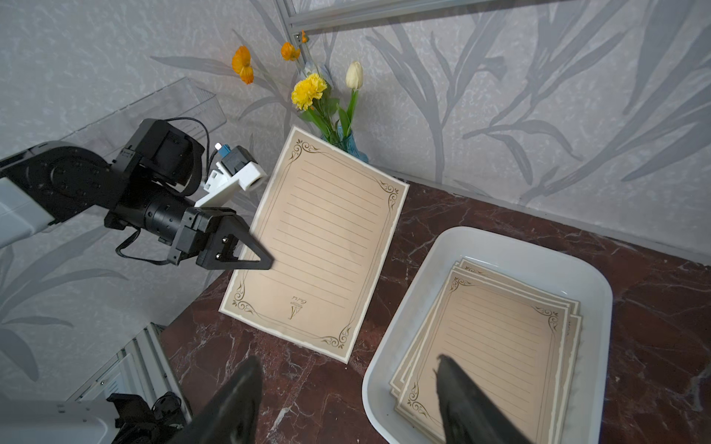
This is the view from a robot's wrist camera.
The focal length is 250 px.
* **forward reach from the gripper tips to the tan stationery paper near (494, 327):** 24 centimetres
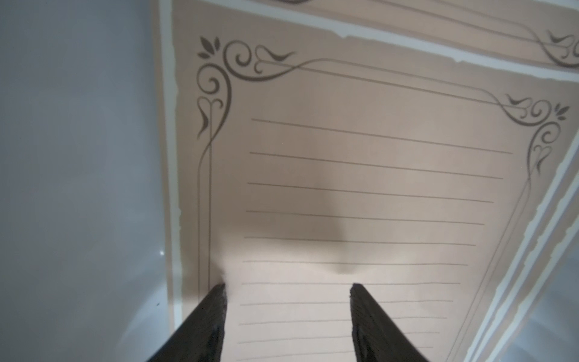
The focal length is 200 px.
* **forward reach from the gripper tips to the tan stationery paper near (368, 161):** 2 centimetres
